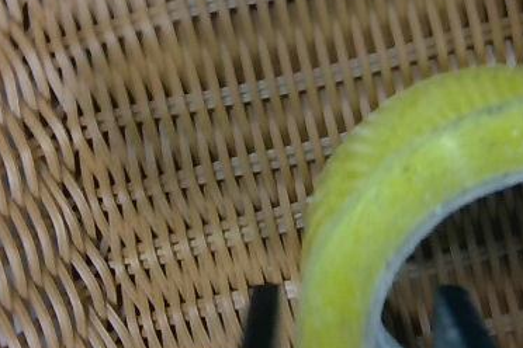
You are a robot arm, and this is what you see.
[request] How far apart are the jaw tips and the tape?
[reply] 2.4 inches
